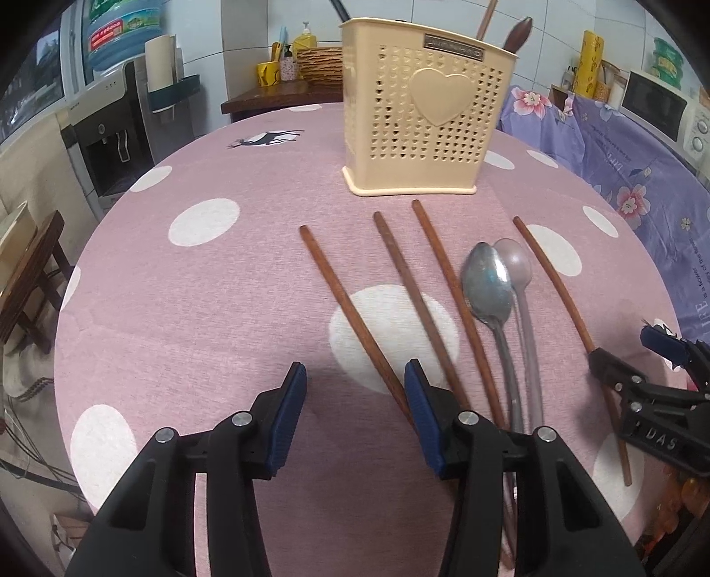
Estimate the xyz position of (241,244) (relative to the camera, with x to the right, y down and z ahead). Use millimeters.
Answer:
(-84, -39, 186)

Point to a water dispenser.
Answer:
(111, 120)

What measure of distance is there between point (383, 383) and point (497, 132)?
0.584 meters

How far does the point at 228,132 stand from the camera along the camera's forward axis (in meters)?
0.367

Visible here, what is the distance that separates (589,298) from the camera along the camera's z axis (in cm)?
16.8

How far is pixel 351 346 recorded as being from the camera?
0.458 feet

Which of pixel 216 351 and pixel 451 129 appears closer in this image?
pixel 216 351

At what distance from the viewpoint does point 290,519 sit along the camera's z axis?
0.279ft

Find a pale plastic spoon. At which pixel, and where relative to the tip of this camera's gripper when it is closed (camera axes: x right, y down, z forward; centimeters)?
(517, 271), offset (11.5, -5.4, 3.8)

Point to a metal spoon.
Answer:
(488, 284)

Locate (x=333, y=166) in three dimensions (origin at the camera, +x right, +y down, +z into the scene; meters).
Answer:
(-0.024, -0.141, 0.266)

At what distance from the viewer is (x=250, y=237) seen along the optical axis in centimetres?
19.1

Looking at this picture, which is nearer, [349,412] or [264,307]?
[349,412]

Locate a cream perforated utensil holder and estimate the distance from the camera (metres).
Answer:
(424, 111), 0.170 metres

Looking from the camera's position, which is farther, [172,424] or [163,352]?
[163,352]

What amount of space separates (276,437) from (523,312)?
16.3 cm

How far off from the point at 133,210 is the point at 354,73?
275mm

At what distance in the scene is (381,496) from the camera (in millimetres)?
94

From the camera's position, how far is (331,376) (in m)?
0.129

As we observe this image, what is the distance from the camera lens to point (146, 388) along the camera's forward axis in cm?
11.4

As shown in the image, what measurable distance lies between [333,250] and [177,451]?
0.152 meters

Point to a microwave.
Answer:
(657, 107)
